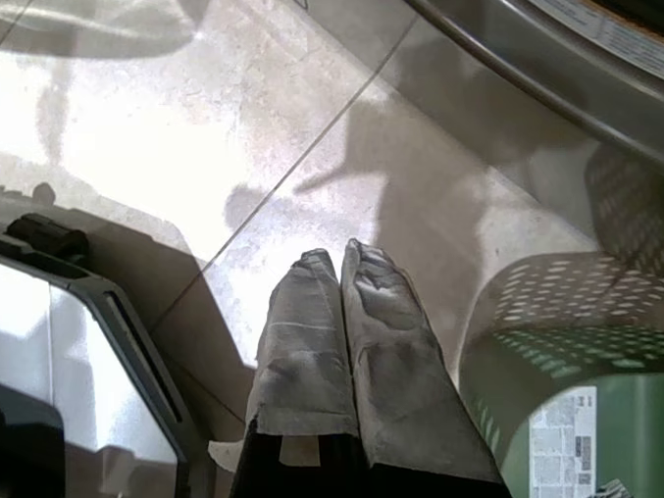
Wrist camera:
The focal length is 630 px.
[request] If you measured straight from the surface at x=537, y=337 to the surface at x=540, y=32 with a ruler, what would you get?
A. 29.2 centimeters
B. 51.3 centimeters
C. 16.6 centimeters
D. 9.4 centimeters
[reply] A
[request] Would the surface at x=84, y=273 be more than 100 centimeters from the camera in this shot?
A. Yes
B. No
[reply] B
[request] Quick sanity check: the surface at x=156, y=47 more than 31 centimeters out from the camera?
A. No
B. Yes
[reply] B
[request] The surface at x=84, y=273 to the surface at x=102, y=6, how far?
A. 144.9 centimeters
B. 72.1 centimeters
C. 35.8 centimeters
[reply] C
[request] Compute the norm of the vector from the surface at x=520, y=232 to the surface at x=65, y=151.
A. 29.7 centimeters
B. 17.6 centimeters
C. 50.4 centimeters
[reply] C
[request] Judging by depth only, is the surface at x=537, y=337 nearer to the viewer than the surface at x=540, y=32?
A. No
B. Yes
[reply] A
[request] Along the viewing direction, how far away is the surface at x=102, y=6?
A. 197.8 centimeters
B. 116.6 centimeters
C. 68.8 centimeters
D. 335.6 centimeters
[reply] C
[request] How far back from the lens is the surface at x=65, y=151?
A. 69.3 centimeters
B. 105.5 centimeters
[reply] A
